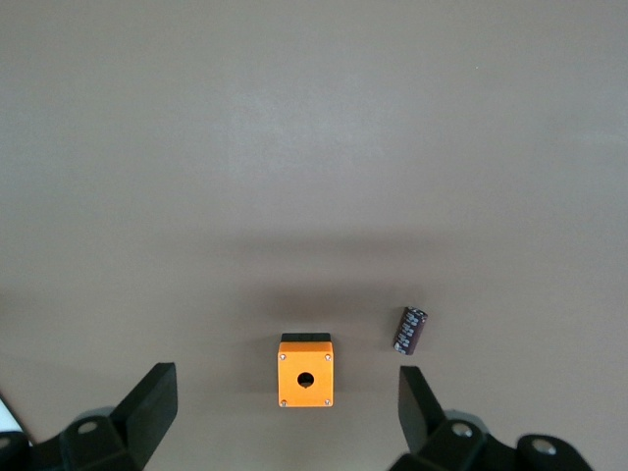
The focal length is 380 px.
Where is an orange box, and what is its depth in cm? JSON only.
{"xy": [306, 353], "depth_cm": 50.0}
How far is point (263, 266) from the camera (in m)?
0.531
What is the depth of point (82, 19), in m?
0.474
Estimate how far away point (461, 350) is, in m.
0.556
